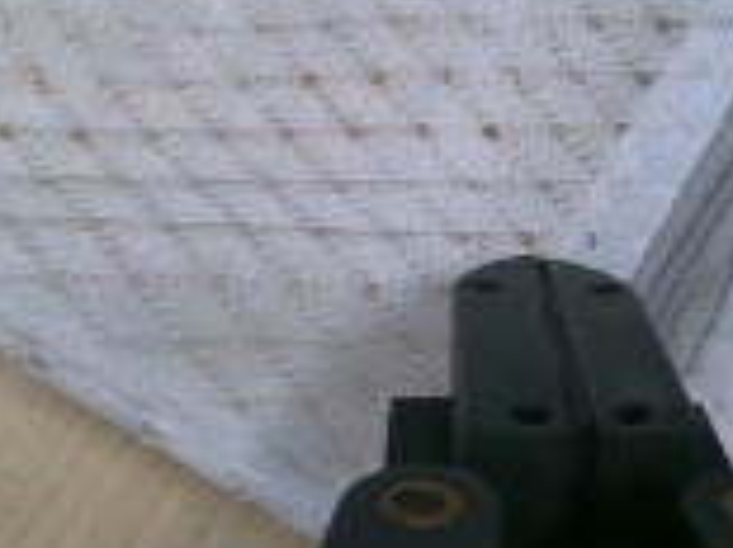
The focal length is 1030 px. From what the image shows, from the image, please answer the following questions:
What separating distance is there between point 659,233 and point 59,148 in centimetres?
6.5

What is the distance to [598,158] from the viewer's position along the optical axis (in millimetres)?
116

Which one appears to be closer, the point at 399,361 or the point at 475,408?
the point at 475,408

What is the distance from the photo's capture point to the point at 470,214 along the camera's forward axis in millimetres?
113

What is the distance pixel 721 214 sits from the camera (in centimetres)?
11.6

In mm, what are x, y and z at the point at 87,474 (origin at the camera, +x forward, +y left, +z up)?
(105, 28, -20)

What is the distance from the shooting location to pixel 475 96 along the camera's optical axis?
0.379 feet

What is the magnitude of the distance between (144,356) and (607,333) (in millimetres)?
50

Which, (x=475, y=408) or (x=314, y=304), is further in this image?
(x=314, y=304)

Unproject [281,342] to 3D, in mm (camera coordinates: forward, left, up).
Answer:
(109, 9, -7)

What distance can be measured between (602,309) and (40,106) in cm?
6.2

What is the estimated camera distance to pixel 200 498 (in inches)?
4.17

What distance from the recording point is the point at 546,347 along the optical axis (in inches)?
3.11

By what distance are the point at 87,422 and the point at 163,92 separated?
0.04m

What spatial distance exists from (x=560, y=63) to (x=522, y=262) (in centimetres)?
3.3

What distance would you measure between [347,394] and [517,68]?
4.1 cm

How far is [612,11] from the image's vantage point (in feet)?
0.39

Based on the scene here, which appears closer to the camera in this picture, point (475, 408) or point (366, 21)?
point (475, 408)

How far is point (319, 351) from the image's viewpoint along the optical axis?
0.11 m

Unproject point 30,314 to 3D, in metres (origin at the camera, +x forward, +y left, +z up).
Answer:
(0.107, 0.033, -0.004)

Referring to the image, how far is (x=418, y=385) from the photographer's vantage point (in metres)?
0.11
